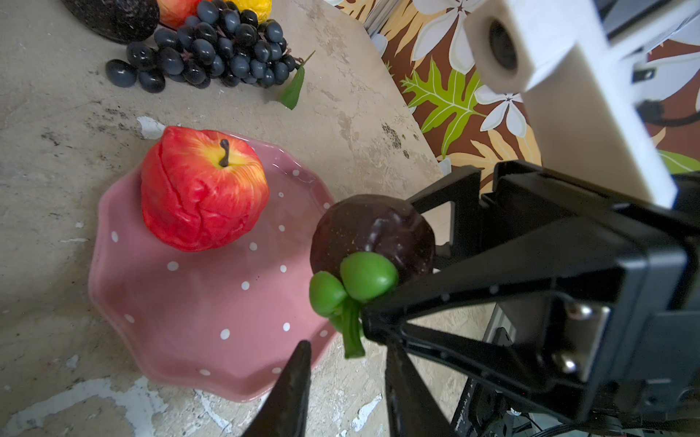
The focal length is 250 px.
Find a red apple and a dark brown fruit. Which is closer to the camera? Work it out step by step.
Red apple: at (204, 188), depth ≈ 13.3 cm
Dark brown fruit: at (373, 231), depth ≈ 10.7 cm
Compare the depths: 10.7 < 13.3
Answer: dark brown fruit
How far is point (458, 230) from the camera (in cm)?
14.7
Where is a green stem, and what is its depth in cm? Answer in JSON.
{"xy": [352, 340], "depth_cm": 9.7}
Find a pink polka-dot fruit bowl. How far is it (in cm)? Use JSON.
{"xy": [212, 303], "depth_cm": 17.1}
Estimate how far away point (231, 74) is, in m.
0.250
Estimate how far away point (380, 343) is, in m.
0.097
